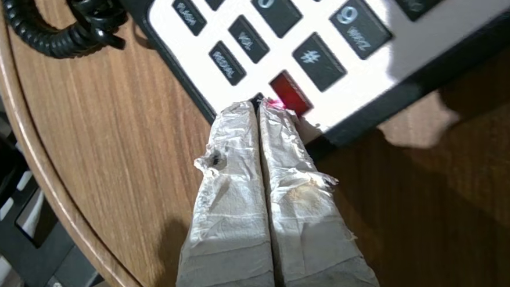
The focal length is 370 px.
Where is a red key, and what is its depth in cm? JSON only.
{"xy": [289, 93], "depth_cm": 11.6}
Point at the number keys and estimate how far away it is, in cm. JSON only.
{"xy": [276, 7], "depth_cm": 10.7}
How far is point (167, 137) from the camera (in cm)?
20.1
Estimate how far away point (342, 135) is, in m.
0.111
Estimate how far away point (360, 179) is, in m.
0.150
